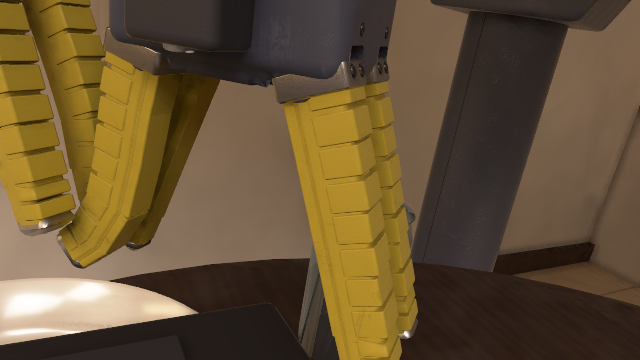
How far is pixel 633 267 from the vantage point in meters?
2.38

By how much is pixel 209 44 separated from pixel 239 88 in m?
1.26

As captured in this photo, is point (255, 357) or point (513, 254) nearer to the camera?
point (255, 357)

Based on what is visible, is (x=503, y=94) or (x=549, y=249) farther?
(x=549, y=249)

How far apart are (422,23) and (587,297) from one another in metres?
1.22

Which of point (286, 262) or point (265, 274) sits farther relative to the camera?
point (286, 262)

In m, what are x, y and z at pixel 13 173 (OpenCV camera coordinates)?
(-0.116, -0.002, 0.178)

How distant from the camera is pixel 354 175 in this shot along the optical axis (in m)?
0.14

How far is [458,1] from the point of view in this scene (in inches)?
27.24

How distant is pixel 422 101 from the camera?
1.68m

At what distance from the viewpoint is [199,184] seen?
4.592 ft

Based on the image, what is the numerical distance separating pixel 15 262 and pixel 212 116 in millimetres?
643

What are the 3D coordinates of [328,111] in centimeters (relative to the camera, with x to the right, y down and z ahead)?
(0.3, -2.1, 14.4)

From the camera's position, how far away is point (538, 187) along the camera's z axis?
7.193ft

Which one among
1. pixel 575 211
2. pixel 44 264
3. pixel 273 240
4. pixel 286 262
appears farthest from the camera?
pixel 575 211

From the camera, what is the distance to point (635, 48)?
215.8 centimetres

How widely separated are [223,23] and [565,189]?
249.8 centimetres

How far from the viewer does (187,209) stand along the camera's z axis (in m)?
1.41

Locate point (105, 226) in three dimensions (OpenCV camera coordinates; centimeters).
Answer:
(-8.8, 1.9, 19.4)

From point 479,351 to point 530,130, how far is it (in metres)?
0.44

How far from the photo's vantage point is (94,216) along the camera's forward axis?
194 mm

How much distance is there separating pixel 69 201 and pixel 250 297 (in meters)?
0.27

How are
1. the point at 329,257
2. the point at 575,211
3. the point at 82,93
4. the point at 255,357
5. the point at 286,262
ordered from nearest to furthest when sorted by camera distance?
1. the point at 329,257
2. the point at 82,93
3. the point at 255,357
4. the point at 286,262
5. the point at 575,211
